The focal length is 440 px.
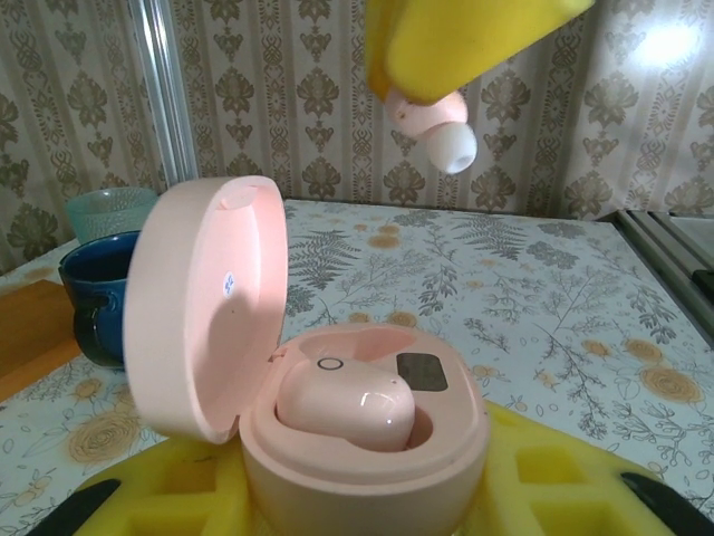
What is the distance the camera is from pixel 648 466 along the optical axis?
0.260 meters

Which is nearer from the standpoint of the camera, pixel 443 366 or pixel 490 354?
pixel 443 366

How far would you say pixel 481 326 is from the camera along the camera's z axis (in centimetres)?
39.0

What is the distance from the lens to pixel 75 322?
271mm

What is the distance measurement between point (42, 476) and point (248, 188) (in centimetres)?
27.8

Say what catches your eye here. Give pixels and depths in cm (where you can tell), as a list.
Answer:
- pink charging case (368, 458): 5.5 cm
- lid (201, 313)

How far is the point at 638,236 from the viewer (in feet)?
1.875

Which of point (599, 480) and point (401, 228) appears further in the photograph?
point (401, 228)

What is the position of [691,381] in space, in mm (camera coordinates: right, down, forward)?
(250, 85, 325)

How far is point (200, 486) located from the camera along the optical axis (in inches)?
2.54

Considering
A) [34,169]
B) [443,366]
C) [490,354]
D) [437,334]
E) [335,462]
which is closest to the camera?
[335,462]

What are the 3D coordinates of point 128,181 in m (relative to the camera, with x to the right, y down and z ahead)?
(-0.363, -0.136, 0.675)

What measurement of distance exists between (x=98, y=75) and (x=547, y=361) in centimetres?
66.8

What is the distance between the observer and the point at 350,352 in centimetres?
9.1

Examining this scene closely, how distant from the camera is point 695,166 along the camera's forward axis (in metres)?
0.611

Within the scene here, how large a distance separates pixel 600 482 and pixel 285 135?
28.40 inches

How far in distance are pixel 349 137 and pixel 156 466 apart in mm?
675

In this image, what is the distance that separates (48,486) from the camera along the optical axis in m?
0.249
